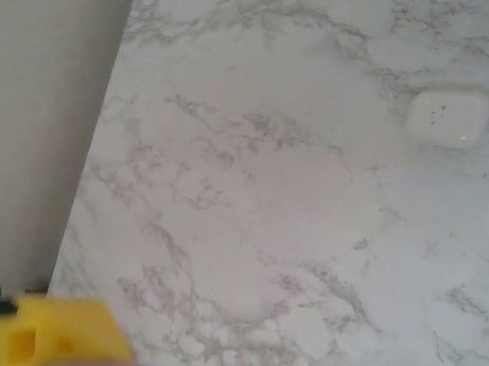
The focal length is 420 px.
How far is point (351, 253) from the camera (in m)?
0.389
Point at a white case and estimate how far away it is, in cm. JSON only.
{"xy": [448, 114], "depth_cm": 33.1}
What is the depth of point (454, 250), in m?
0.336
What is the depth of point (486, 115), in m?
0.322
